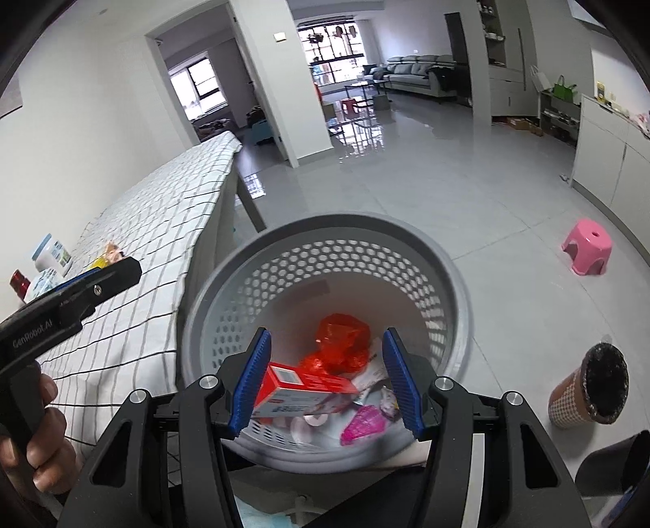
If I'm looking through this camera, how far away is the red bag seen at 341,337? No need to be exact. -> 35 centimeters
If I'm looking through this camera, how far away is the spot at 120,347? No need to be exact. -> 20 centimeters
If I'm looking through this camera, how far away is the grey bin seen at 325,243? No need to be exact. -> 31 centimeters
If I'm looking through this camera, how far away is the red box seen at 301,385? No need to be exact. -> 24 centimeters
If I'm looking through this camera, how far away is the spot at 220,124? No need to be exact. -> 351 centimeters
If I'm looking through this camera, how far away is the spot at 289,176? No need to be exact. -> 214 centimeters
